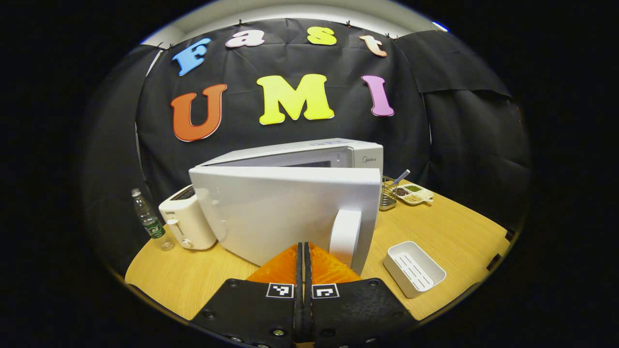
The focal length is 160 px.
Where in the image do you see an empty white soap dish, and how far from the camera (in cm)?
(413, 268), 19.4 cm

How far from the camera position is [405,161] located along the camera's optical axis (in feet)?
2.55

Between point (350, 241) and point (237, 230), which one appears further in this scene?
point (237, 230)

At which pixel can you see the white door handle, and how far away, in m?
[346, 237], 0.113 m

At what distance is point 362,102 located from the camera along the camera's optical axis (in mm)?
665

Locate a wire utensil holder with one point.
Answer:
(388, 193)

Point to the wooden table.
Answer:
[449, 227]

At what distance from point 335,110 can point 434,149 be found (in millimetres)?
707

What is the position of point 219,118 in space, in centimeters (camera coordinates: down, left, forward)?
(-28.5, 38.4, 54.9)

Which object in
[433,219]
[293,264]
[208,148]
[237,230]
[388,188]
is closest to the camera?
[293,264]

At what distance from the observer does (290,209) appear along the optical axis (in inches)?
5.92

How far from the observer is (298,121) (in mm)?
642

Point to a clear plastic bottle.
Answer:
(150, 222)

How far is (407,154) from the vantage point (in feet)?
2.52

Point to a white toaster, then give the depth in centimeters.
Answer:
[186, 223], 26.4 centimeters

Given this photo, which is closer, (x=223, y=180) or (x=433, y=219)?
(x=223, y=180)

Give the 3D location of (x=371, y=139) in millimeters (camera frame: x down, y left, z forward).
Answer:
(-210, -319, 718)

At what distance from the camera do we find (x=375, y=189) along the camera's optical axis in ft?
0.38

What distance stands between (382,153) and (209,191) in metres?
0.32

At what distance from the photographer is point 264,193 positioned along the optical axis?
15.6 cm

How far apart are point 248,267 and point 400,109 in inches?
40.29

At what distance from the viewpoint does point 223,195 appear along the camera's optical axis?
18.9 cm

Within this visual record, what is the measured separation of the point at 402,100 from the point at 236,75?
905 millimetres
